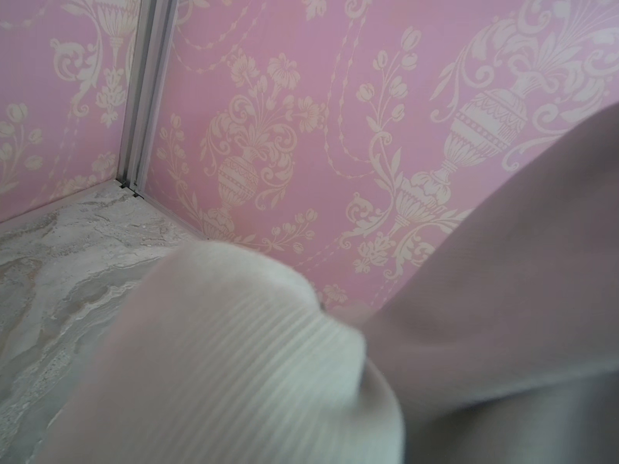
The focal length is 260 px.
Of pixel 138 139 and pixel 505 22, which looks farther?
pixel 138 139

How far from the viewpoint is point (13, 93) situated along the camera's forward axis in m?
0.273

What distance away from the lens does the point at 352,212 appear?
18.17 inches

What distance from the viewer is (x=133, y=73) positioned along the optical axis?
1.304ft

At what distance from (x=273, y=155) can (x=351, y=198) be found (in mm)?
151

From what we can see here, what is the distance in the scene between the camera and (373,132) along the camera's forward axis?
396 mm

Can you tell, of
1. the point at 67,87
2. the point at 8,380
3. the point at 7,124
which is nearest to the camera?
the point at 8,380

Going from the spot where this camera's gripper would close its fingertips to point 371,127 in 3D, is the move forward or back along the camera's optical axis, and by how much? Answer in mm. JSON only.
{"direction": "forward", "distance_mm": 299}

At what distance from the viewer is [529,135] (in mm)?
358

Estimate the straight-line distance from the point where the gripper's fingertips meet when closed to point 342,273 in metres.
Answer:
0.439

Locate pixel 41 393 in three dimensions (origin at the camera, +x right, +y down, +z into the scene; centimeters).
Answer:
(-27.2, 15.3, 24.8)

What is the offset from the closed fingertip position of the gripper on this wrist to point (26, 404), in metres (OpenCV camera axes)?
(-0.269, 0.108, 0.144)

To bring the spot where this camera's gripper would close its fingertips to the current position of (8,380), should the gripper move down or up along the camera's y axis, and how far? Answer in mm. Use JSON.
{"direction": "down", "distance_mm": 88}

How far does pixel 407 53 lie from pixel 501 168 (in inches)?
7.78

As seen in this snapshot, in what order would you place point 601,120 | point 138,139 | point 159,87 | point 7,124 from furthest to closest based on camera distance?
point 138,139 → point 159,87 → point 7,124 → point 601,120

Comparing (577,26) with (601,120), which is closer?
(601,120)

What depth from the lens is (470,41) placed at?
327 millimetres

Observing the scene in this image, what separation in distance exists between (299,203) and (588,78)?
1.294ft

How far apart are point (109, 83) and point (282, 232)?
35.8 cm

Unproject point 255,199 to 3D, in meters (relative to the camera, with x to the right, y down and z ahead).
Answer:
(-0.106, -0.059, 0.495)

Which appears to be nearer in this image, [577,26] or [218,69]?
[577,26]

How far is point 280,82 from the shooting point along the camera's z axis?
1.287 feet

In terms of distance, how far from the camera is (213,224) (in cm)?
54.5

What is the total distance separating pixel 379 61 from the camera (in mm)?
354

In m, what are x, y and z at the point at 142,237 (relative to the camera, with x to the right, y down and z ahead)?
(-0.284, 0.009, 0.423)

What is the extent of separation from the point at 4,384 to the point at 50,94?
0.315 metres

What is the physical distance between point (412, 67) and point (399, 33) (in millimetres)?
42
